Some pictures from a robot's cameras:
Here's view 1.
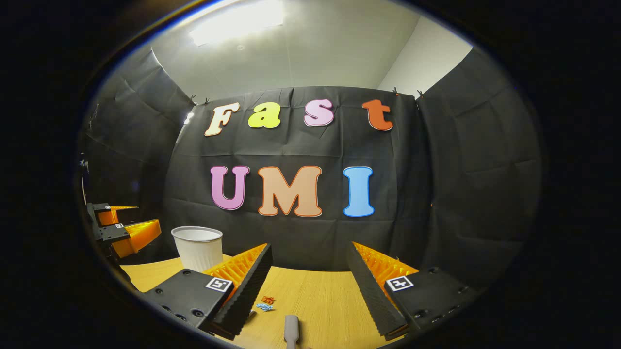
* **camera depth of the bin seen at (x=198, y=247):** 39.4 centimetres
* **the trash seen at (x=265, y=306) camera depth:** 36.8 centimetres
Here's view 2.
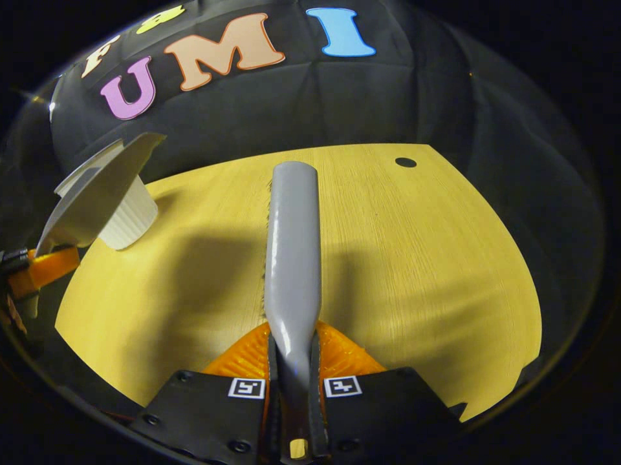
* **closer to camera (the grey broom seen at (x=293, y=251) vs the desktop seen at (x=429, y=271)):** The grey broom
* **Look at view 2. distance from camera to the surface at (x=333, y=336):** 10.9 centimetres
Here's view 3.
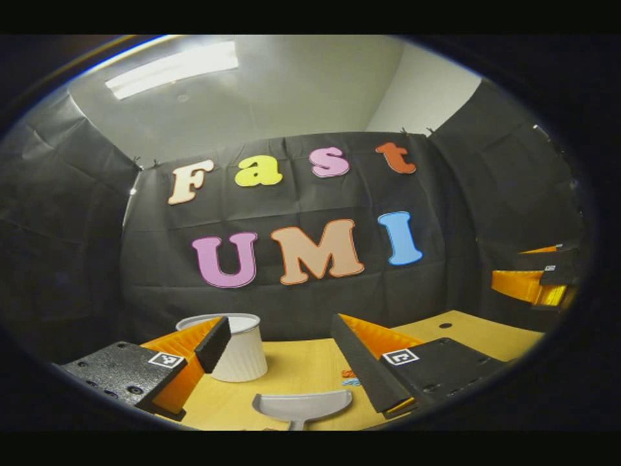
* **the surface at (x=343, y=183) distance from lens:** 87.4 centimetres
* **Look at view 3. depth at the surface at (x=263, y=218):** 85.0 centimetres
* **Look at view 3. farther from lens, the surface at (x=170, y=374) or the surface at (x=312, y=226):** The surface at (x=312, y=226)
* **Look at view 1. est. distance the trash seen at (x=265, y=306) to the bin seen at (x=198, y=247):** 30.8 centimetres
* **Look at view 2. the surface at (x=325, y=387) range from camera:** 5.9 centimetres
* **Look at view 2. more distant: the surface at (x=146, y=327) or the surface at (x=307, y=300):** The surface at (x=146, y=327)
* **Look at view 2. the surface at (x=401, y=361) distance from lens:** 15.3 centimetres
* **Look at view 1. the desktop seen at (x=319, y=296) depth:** 48.4 centimetres
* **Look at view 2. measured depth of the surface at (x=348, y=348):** 9.7 centimetres
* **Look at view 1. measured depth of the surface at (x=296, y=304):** 41.3 centimetres
